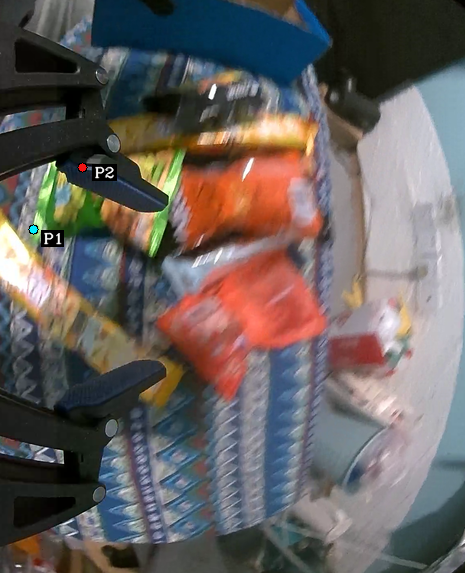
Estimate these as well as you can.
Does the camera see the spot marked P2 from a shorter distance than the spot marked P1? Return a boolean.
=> true
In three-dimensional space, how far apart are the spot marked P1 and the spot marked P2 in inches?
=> 6.6 inches
